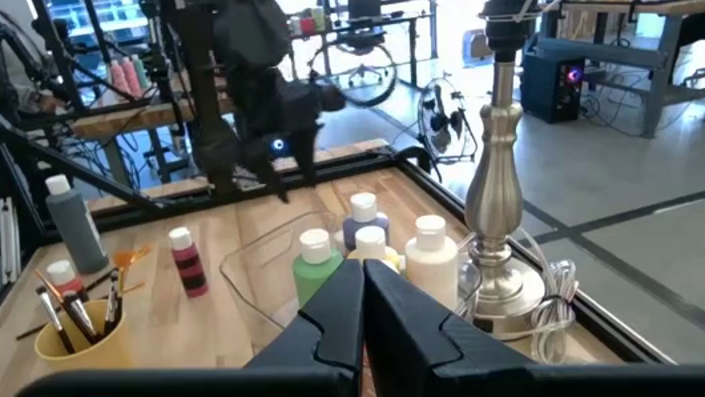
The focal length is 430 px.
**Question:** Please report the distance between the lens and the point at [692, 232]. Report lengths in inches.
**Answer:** around 79.2 in

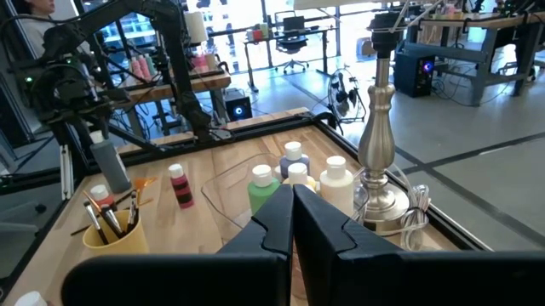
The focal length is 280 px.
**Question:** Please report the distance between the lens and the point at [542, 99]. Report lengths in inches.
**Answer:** around 109.9 in

